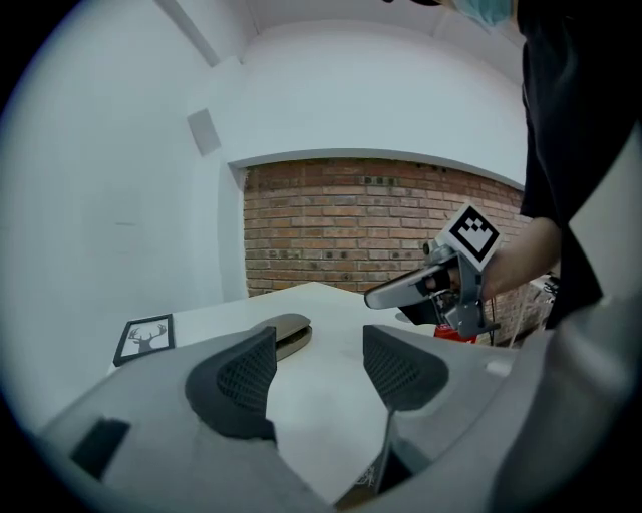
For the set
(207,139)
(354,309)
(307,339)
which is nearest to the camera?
(307,339)

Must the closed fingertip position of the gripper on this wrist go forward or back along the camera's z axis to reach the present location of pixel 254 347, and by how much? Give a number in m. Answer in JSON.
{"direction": "back", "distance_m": 0.048}

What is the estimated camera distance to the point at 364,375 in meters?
0.220

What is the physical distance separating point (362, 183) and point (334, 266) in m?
0.478

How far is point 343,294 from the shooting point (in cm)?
63.7

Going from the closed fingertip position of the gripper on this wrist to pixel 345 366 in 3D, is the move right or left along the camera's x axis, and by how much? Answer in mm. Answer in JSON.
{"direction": "right", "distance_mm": 37}

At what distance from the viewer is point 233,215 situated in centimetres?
75.5

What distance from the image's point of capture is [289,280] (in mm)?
839

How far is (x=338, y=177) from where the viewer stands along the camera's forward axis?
2.543ft

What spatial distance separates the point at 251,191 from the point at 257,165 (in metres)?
0.168

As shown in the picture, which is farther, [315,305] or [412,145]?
[412,145]

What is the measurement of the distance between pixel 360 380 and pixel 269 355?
8.94 inches

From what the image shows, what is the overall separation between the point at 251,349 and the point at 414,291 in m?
0.166

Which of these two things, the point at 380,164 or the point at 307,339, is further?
the point at 380,164

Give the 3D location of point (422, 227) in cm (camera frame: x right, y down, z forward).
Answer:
(57.4, -15.3, 76.1)

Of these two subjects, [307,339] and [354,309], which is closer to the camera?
[307,339]

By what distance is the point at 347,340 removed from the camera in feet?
1.071

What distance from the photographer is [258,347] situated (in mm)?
65

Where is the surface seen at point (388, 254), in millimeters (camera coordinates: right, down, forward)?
(366, 1, 788)

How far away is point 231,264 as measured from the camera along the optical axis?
74.8cm

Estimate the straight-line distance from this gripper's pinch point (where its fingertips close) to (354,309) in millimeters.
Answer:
417

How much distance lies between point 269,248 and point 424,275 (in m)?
0.801

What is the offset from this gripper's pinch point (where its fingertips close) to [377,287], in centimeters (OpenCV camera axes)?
(6.3, -1.2, 7.3)

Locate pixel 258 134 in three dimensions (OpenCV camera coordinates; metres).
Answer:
(-0.325, -0.619, 0.624)

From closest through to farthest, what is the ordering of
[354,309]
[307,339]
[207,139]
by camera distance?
[307,339], [354,309], [207,139]

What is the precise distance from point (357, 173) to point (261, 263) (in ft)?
2.439

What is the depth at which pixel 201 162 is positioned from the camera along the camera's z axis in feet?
2.009
